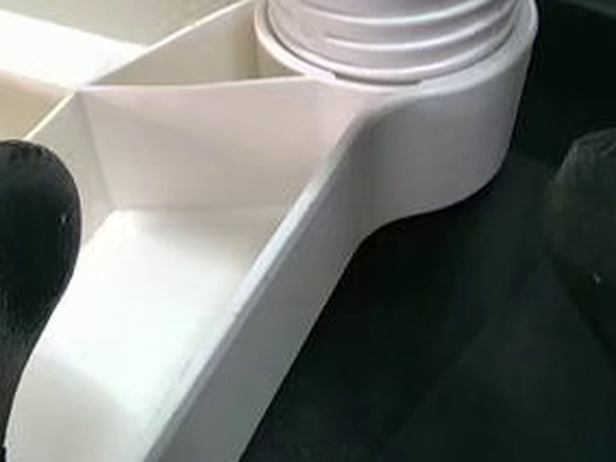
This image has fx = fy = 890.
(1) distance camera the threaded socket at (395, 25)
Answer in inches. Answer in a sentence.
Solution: From the viewpoint of this photo, the threaded socket at (395, 25) is 5.4 inches away.
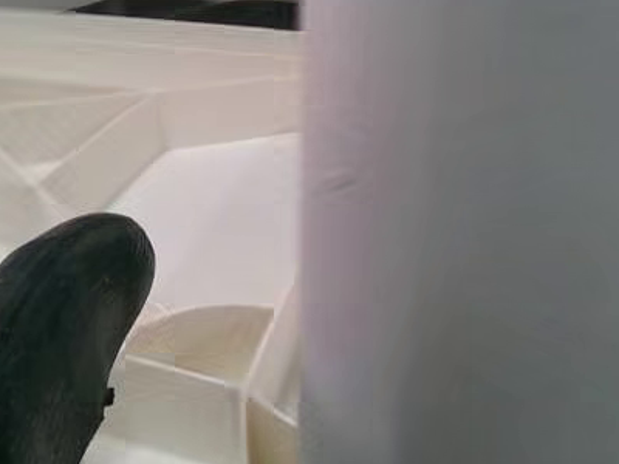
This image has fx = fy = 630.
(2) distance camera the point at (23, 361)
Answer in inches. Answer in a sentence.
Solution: From the viewpoint of this photo, the point at (23, 361) is 2.4 inches away.
